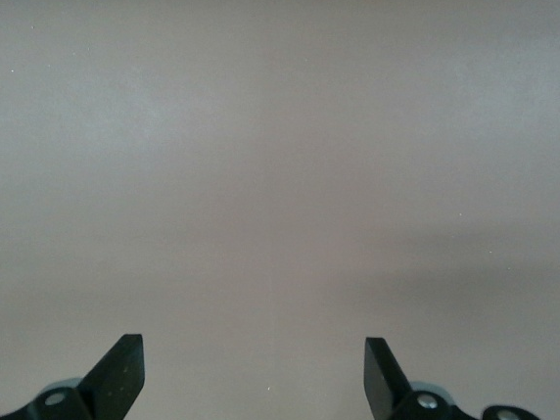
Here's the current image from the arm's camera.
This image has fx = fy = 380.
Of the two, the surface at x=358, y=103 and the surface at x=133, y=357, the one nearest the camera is the surface at x=133, y=357.
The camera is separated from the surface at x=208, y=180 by 59.3cm.
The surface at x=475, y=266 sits 60.0cm from the camera.
